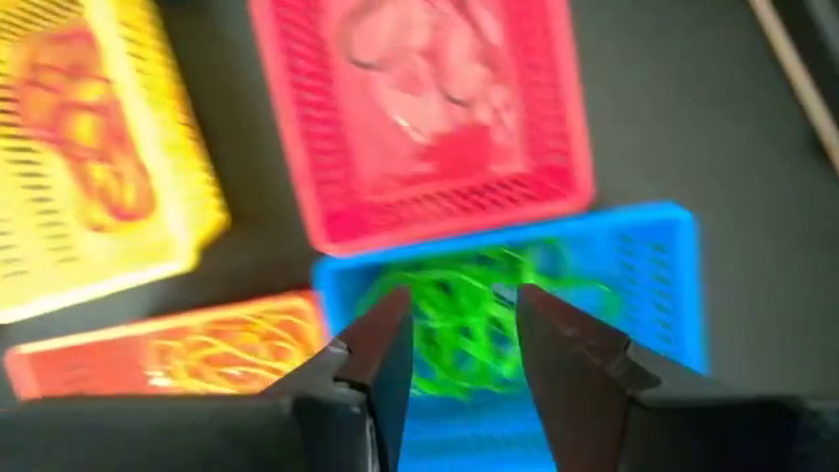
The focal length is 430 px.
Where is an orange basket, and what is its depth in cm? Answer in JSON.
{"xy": [223, 349], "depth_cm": 24.7}
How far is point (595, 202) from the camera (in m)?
0.22
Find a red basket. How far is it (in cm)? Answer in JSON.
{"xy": [426, 91], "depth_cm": 21.7}
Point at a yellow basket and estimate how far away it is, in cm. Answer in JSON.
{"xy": [112, 203], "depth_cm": 24.1}
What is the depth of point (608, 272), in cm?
22.4
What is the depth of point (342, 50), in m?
0.22
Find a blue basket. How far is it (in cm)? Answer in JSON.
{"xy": [631, 244], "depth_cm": 20.5}
